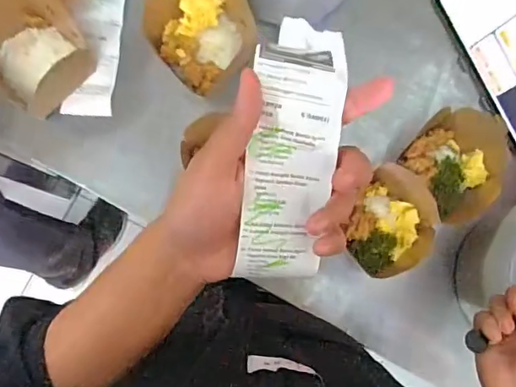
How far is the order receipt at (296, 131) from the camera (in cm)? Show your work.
Edges: (303, 19), (278, 278)
True size ≈ 15.7 cm
Apparent size = √((303 − 278)² + (278 − 19)²) = 260 px
Focal length ≈ 500 px
Depth = focal length × true size ÷ apparent size = 500 × 15.7 ÷ 260 = 30.2 cm
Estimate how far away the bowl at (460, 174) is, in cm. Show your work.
Edges: (431, 117), (493, 203)
True size ≈ 13.8 cm
Apparent size = √((493 − 431)² + (203 − 117)²) = 106 px
Depth = focal length × true size ÷ apparent size = 500 × 13.8 ÷ 106 = 65.1 cm
